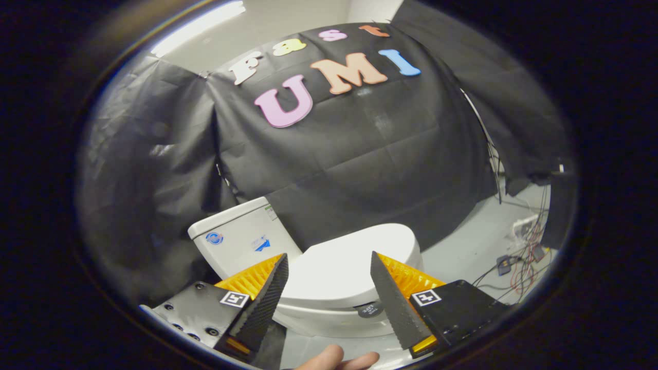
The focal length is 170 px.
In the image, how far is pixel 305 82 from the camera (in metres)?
0.690

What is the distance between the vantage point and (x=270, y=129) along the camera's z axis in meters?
0.782

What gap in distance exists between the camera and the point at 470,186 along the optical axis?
700mm

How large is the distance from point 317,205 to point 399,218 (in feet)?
1.330

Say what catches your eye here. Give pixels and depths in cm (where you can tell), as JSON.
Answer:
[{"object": "cloth wall", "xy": [359, 154], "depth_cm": 73.7}, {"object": "bowl", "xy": [329, 319]}, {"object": "floor", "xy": [468, 246], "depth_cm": 56.2}]

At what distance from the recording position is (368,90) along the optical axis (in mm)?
675

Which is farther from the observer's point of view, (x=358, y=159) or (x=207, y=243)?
(x=358, y=159)

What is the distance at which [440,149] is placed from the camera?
681mm

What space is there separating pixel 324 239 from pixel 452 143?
87.5 centimetres

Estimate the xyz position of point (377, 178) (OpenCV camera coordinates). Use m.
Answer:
(0.199, -0.071, 0.743)

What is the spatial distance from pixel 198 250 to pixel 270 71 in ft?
3.638

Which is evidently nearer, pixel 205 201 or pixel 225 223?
pixel 225 223

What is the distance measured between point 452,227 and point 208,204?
48.63 inches

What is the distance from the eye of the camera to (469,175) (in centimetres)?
68.9

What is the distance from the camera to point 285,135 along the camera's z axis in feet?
2.541

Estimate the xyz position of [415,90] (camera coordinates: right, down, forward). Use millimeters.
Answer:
(429, -602, 644)

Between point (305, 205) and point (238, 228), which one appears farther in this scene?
point (305, 205)

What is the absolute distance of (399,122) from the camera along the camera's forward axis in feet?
2.257
